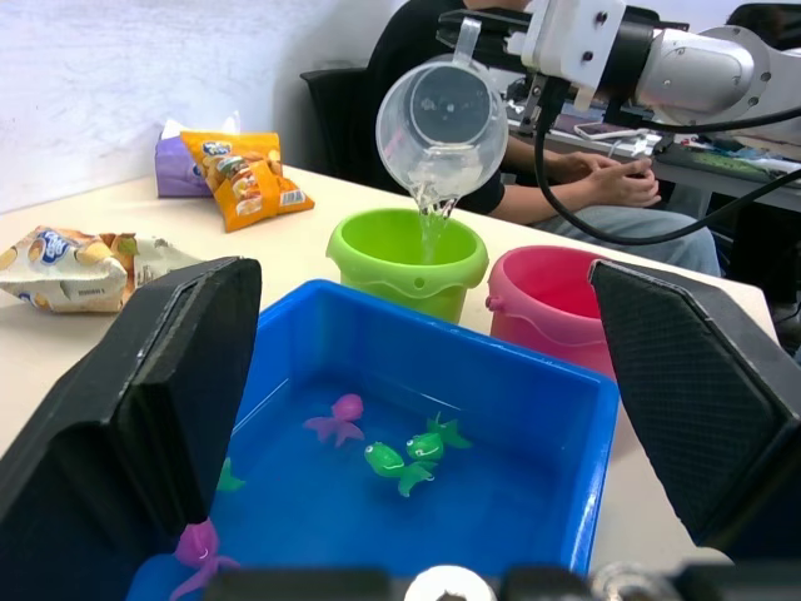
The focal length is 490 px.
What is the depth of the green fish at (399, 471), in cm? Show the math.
True size ≈ 3.3 cm
Edge pixels: (365, 459), (422, 480)
Apparent size = √((422 − 365)² + (480 − 459)²) = 61 px
Depth = focal length × true size / apparent size = 490 × 3.3 / 61 = 26.5 cm
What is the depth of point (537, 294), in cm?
36.7
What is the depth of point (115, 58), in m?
0.633
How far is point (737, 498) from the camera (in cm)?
6.1
